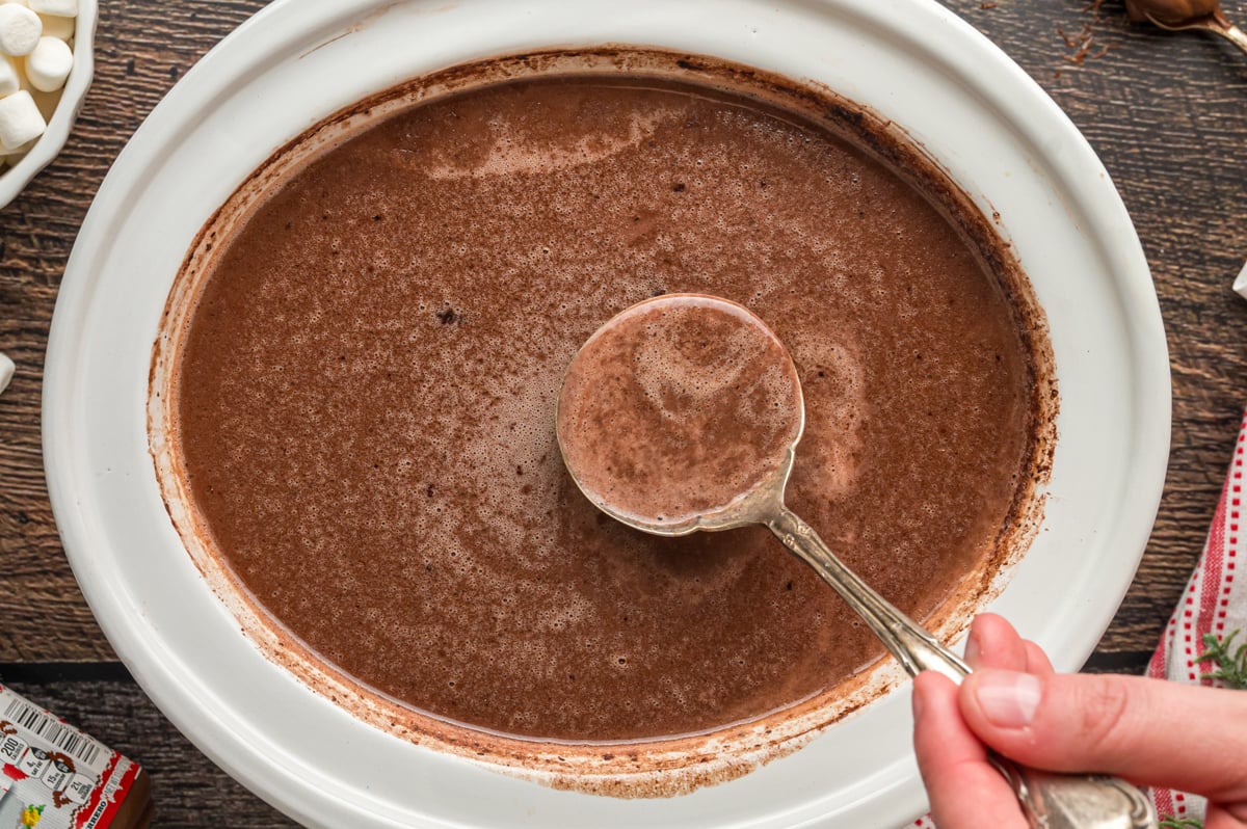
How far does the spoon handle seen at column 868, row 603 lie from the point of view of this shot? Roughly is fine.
Around 14 in
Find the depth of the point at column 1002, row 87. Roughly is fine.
Around 15 in
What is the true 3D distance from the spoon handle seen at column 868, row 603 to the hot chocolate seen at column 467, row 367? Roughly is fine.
Around 6 in
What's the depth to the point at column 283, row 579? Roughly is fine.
Around 16 in
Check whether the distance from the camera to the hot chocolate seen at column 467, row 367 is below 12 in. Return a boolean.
False
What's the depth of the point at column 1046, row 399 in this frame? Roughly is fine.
Around 16 in
